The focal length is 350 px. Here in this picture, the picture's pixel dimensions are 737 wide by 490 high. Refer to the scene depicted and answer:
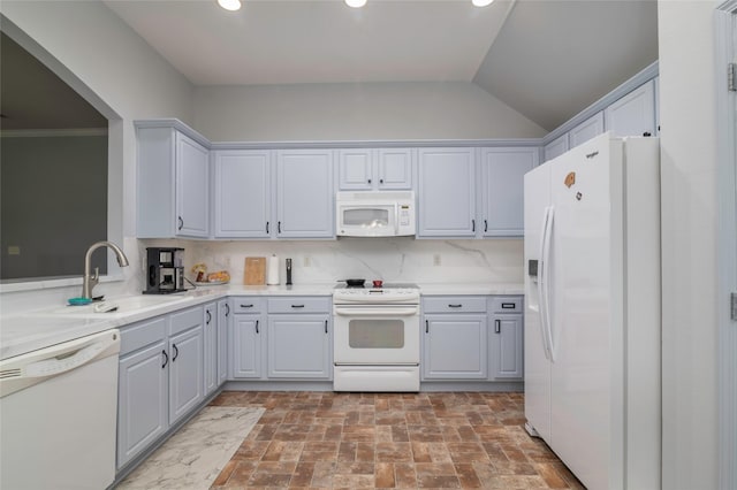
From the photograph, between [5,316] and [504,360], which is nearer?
[5,316]

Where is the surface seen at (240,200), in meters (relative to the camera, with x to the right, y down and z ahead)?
(-1.29, -0.44, 3.53)

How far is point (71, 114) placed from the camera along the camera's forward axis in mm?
2973

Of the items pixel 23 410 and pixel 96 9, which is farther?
pixel 96 9

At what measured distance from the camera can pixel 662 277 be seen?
162cm

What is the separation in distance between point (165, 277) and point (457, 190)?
2770 millimetres

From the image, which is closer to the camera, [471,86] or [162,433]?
[162,433]

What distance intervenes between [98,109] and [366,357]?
2887mm

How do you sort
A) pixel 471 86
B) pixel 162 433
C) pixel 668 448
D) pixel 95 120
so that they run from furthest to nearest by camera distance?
pixel 471 86
pixel 95 120
pixel 162 433
pixel 668 448

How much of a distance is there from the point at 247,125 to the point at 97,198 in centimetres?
160

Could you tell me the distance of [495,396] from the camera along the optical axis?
311cm

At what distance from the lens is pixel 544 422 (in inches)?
87.1

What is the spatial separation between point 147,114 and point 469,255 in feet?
11.0

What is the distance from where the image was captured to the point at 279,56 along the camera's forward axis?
330 centimetres

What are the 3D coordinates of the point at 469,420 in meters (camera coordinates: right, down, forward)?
(0.76, 1.32, 2.65)

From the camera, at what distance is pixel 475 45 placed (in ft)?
10.3

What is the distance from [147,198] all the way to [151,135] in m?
0.53

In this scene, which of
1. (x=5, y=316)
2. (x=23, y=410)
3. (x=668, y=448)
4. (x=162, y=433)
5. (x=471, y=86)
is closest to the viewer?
(x=23, y=410)

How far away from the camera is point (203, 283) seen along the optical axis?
3580mm

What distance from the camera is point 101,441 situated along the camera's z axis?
1.67 meters

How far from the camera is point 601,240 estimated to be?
1.65 m

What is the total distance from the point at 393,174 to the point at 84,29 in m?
2.58

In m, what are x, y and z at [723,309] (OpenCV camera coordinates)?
(1.35, 0.25, 1.34)
